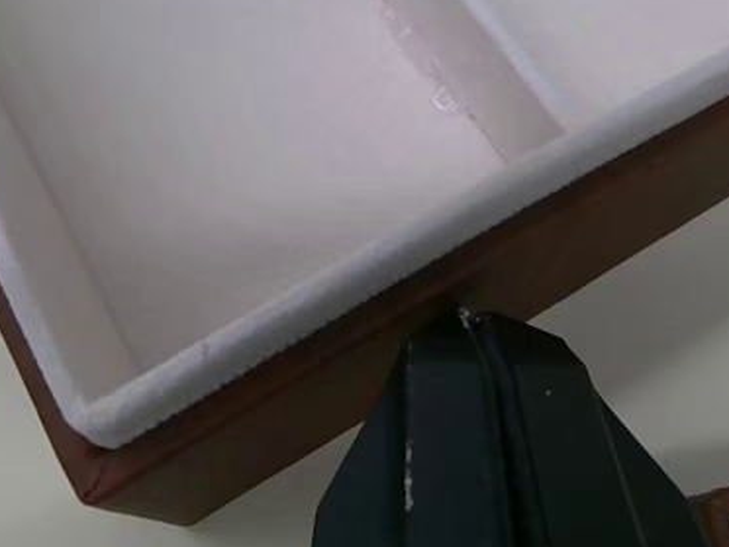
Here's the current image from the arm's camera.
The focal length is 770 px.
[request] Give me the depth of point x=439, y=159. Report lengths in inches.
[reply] Roughly 6.0 in from the viewpoint.
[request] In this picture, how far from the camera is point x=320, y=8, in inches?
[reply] Maybe 6.5 in.
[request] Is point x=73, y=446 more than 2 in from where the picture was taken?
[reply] Yes.
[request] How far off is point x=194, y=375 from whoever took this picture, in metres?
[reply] 0.077 m or so.
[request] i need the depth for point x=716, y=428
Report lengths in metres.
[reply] About 0.134 m from the camera.
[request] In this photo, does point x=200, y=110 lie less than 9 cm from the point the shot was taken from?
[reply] No.
